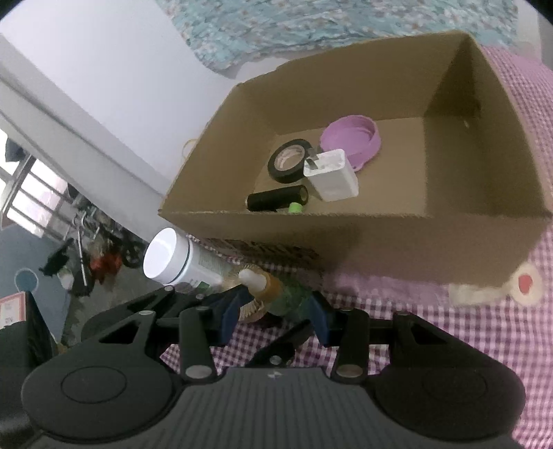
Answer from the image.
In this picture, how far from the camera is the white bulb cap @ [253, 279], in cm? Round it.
17 cm
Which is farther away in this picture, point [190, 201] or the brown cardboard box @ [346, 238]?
point [190, 201]
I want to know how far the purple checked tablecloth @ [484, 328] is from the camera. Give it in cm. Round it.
14 cm
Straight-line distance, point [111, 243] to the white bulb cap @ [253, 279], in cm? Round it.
181 cm
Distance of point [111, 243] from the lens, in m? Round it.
1.57 m
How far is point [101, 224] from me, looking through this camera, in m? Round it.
1.17 m
